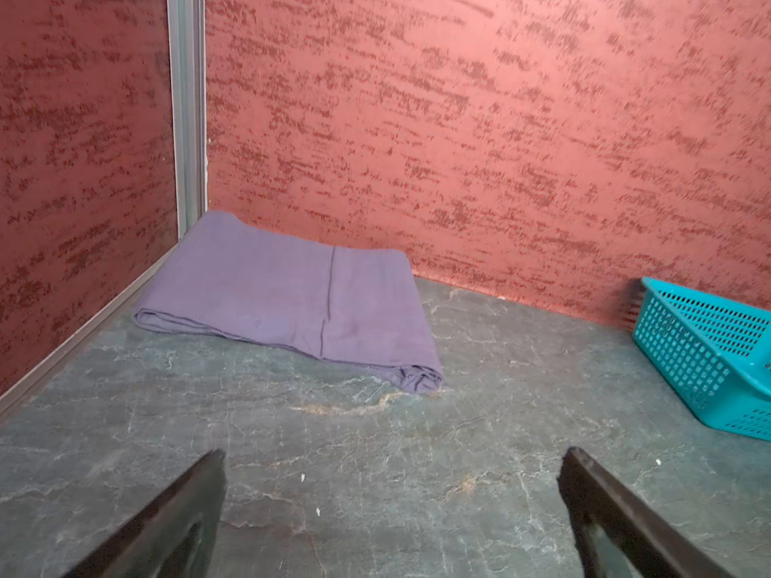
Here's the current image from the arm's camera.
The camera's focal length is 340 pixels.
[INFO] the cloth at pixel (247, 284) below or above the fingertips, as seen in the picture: above
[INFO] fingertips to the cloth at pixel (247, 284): 0.382 m
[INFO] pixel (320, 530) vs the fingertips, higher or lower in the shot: lower
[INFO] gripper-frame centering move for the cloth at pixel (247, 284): left by 0.184 m, down by 0.115 m
